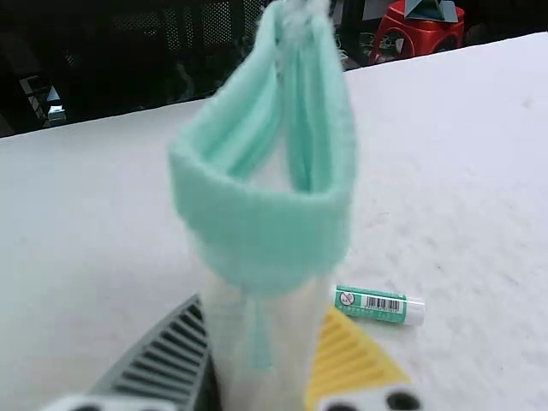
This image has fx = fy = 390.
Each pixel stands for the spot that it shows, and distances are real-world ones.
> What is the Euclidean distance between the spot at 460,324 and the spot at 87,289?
10.5 inches.
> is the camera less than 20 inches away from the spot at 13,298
Yes.
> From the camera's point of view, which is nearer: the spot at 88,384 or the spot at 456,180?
The spot at 88,384.
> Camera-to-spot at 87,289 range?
11.1 inches.
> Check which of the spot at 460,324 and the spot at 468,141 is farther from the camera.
The spot at 468,141.
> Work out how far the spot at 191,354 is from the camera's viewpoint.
3.7 inches.
